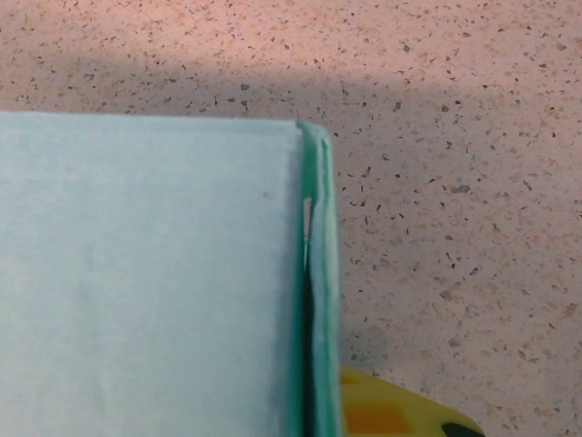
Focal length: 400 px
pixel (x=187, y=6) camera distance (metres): 0.217
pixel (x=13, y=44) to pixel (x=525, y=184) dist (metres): 0.268
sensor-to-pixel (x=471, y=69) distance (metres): 0.182
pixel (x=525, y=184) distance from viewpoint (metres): 0.161
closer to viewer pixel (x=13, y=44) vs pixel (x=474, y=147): pixel (x=474, y=147)
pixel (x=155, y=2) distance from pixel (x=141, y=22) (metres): 0.014
